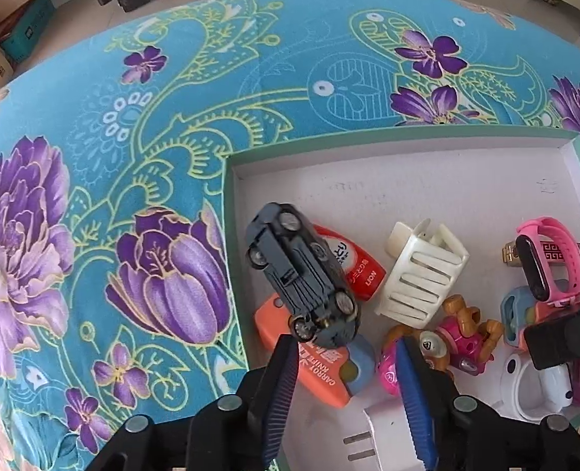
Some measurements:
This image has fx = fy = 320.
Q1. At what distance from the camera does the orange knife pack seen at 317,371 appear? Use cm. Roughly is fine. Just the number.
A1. 15

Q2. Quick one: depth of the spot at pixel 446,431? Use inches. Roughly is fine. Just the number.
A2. 2

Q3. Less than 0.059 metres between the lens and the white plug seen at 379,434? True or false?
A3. false

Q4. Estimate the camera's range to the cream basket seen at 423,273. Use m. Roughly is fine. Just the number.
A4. 0.14

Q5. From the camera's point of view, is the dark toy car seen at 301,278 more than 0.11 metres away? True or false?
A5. true

